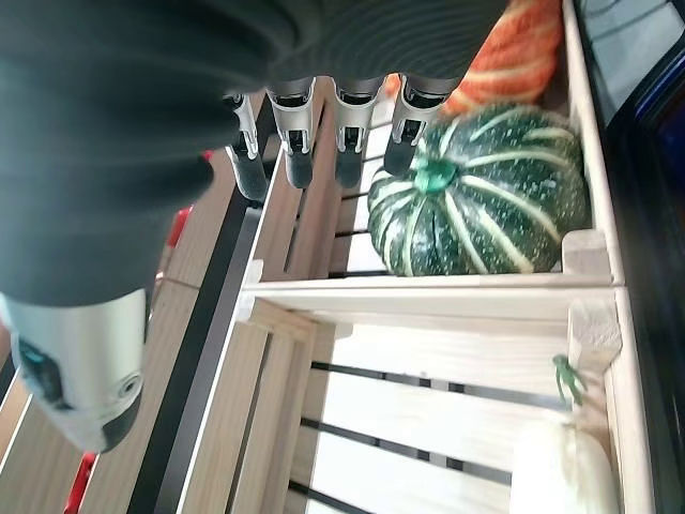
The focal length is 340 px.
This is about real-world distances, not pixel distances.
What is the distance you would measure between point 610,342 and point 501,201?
0.12 metres

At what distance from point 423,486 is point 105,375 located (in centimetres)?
33.8

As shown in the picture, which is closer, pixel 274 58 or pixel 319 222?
pixel 274 58

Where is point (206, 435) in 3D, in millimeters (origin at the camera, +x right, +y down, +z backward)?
(-112, 151, -316)

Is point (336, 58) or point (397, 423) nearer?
point (336, 58)

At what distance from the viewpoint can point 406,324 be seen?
383 mm

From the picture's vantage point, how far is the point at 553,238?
0.25 m

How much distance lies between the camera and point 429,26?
7.2 cm

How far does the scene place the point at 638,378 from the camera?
0.19 m

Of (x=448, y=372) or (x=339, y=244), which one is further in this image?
(x=339, y=244)

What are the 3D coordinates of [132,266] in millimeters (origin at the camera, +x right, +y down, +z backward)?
(-38, -1, -67)

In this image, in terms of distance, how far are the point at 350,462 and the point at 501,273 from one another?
258 millimetres

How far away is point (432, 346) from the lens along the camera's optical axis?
364 mm

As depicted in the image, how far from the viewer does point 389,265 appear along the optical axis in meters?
0.34

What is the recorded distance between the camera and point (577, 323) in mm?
214

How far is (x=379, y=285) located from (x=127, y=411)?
0.23 m

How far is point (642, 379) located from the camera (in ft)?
0.69

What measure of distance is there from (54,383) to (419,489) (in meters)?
0.35

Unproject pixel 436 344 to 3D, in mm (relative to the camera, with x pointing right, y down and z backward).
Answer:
(118, 76, -363)

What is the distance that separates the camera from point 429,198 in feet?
1.01

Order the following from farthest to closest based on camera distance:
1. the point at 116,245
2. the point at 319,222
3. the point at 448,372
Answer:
1. the point at 319,222
2. the point at 448,372
3. the point at 116,245

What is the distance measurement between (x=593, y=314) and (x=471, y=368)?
0.15m

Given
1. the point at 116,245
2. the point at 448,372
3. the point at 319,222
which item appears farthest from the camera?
the point at 319,222
